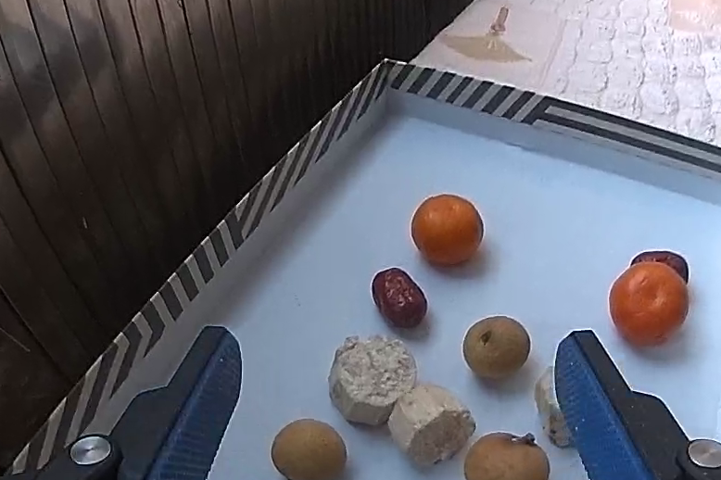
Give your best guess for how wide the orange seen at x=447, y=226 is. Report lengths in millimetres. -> Somewhere near 31 mm.
